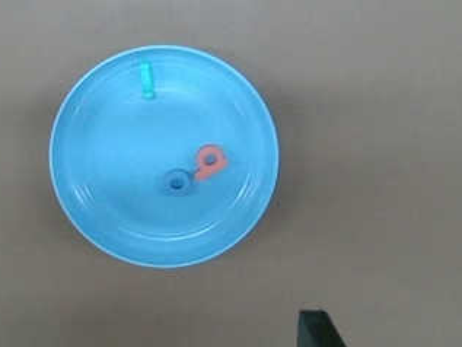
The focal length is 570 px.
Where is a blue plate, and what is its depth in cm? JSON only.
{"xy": [162, 155], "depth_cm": 50.7}
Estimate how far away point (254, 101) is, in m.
0.481
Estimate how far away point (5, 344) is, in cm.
54.4
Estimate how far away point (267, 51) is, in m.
0.495
